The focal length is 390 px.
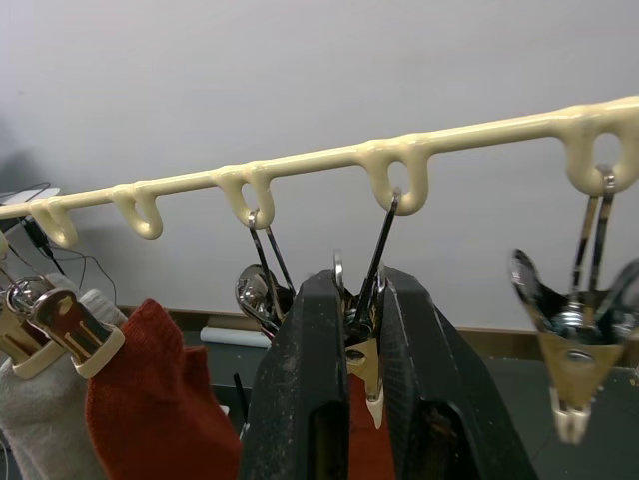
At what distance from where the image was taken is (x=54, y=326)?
154 mm

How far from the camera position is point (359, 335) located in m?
0.101

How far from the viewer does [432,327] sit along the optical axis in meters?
0.074

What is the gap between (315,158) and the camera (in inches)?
4.88

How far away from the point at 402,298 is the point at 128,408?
0.155 meters

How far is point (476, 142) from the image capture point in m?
0.114

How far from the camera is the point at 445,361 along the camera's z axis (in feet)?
0.218

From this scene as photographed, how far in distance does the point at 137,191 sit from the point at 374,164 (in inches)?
3.75

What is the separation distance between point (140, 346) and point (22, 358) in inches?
1.97

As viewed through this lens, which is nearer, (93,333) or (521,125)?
(521,125)

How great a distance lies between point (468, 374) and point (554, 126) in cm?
7.9

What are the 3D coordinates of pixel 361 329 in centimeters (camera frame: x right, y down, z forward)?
(1.1, 2.3, 10.0)

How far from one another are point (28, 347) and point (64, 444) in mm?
55

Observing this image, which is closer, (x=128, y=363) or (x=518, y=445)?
(x=518, y=445)

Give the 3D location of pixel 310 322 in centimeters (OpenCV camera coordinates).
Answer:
(-0.2, 1.6, 7.4)

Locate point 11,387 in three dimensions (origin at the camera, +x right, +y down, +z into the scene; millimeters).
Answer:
(-142, 68, 176)

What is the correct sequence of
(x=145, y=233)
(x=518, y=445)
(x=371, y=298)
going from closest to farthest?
1. (x=518, y=445)
2. (x=371, y=298)
3. (x=145, y=233)

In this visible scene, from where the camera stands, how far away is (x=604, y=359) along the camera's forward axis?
0.119 meters

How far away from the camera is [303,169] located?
131 mm

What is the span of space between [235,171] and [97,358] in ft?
0.336

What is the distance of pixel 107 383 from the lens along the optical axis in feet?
0.559

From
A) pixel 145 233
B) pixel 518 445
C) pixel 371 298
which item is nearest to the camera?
pixel 518 445
